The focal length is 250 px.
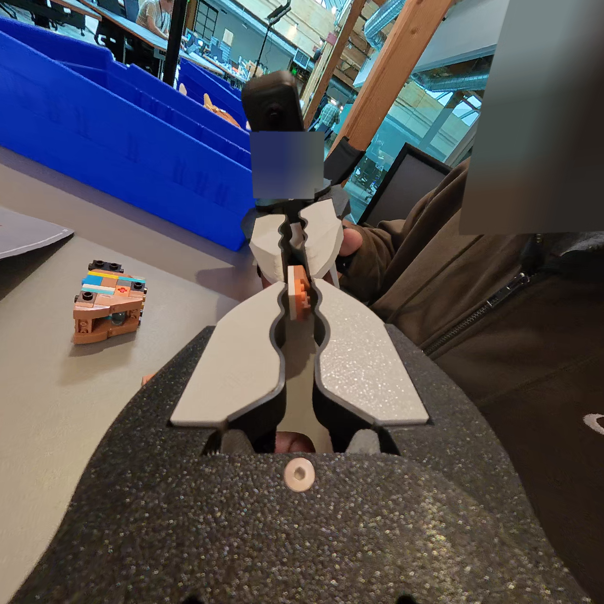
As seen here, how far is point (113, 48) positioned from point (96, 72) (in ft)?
13.698

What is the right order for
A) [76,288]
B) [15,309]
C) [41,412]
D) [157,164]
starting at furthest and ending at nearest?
[157,164] > [76,288] > [15,309] > [41,412]

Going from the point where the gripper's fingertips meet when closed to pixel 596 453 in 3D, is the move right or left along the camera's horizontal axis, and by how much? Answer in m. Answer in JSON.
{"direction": "right", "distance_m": 0.187}

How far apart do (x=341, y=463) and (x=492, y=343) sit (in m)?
0.230

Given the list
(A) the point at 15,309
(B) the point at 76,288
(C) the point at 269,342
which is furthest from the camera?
(B) the point at 76,288

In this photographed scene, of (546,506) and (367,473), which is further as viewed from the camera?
(546,506)

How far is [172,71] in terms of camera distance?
3.881ft

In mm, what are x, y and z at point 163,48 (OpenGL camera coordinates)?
(-1533, 2800, -2796)

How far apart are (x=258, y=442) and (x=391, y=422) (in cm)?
12.3

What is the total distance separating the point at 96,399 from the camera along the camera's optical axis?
0.482 ft

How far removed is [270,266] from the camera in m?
0.160

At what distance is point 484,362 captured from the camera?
22.3 cm

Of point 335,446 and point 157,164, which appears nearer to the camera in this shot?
point 335,446

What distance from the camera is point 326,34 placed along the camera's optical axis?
496.7 centimetres

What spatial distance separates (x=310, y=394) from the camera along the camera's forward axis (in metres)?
0.223

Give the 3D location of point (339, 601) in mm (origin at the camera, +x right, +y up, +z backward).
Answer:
(5, -43, -36)

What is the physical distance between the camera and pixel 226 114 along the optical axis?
0.480 metres

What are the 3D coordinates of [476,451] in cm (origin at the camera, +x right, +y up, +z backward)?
(3.9, -3.4, -5.7)

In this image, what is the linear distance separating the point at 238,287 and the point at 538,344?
0.893 ft

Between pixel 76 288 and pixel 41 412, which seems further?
pixel 76 288

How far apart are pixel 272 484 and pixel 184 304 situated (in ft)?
0.691

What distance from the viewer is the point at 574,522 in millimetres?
160

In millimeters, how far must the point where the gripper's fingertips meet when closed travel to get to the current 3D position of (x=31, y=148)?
340

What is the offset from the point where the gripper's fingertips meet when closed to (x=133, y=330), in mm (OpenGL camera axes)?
(-123, -30, -41)

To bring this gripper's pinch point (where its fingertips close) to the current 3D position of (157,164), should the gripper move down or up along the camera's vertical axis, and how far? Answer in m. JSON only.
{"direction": "up", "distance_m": 0.132}

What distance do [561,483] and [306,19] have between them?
23.829 ft

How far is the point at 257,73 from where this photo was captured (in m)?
4.788
